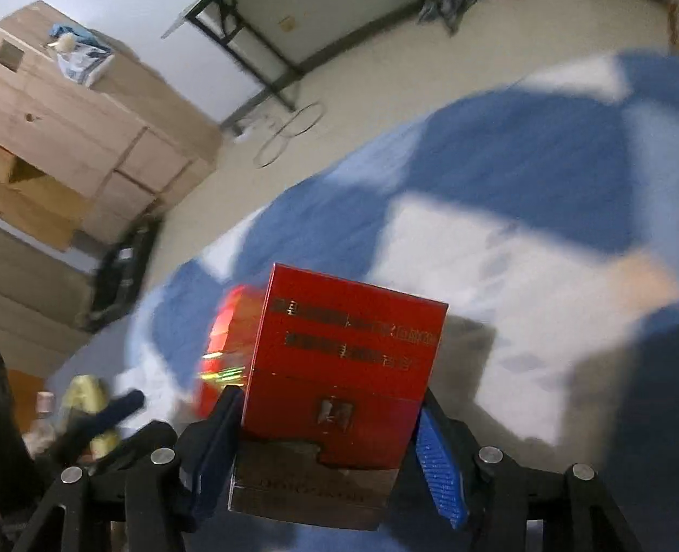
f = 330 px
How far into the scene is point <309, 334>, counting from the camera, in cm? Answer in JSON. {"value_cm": 9.9}
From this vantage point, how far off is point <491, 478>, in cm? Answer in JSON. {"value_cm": 6.6}
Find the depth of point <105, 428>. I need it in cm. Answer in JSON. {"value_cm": 19.8}
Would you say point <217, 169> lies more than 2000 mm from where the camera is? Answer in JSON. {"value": false}
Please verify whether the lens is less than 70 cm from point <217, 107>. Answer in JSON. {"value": false}
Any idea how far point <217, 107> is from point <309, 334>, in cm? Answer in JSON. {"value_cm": 210.9}
